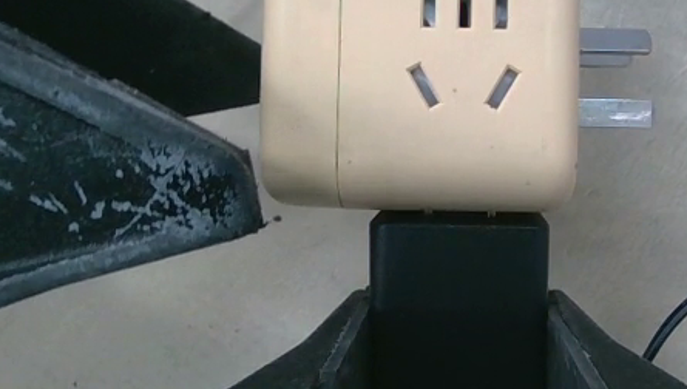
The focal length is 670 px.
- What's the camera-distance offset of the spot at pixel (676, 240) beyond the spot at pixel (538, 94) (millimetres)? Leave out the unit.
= 74
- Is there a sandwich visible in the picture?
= No, there is no sandwich visible.
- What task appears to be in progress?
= Plugging in or unplugging an electrical plug.
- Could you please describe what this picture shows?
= The picture shows a beige socket adapter with metal prongs on its right side, a black plug against its lower edge between dark gripper fingers, and a scuffed black object on the left, all above a pale surface.
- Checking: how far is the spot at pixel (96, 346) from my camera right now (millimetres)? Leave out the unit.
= 272
